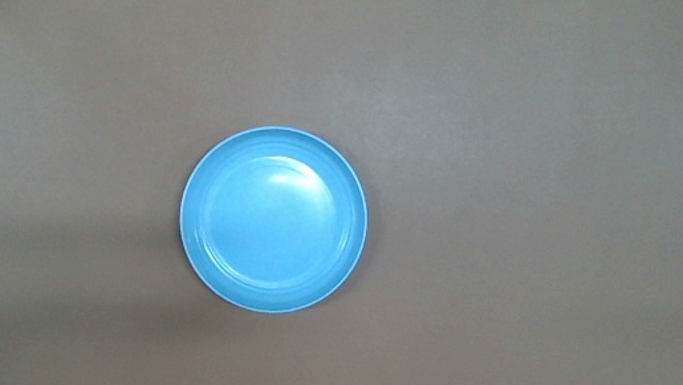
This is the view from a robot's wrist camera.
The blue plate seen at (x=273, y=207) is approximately twenty centimetres in width.
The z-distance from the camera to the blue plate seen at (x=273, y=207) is fifty-six centimetres.
